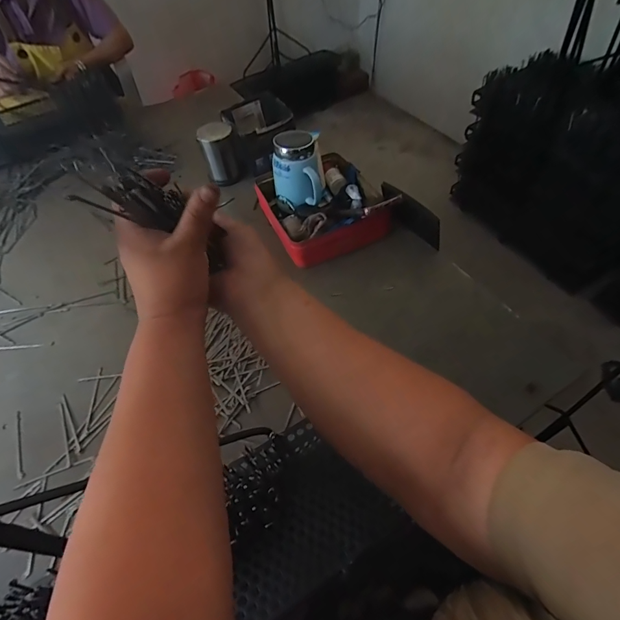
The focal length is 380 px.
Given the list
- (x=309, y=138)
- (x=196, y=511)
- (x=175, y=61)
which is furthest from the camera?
(x=175, y=61)

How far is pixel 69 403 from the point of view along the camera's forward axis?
0.558 meters

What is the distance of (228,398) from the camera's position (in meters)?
0.535

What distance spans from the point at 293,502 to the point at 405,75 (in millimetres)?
1887

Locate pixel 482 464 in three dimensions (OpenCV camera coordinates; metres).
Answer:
(0.123, 0.109, 0.267)

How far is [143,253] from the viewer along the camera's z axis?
282 mm

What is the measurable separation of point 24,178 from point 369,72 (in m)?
1.646

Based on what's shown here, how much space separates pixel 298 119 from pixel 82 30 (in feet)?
3.478

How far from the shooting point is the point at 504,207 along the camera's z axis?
54.62 inches

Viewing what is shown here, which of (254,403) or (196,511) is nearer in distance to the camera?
(196,511)

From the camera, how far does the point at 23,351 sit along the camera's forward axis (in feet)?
2.039

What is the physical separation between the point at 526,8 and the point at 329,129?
956mm

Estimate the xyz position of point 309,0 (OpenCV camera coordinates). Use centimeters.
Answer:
(-0.1, -136.8, 166.9)

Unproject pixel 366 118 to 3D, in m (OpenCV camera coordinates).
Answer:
(0.269, -0.918, 1.806)

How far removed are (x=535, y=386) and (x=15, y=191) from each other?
1.141 metres

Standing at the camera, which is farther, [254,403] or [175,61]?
[175,61]

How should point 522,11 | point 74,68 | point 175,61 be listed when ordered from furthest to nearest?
point 175,61 > point 522,11 > point 74,68

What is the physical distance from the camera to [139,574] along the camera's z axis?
19.9cm

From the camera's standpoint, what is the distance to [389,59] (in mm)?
1740

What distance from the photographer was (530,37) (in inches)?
44.65

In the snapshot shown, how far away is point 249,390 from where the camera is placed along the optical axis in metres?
0.542

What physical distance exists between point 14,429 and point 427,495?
0.580m

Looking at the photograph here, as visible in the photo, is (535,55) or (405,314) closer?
(405,314)
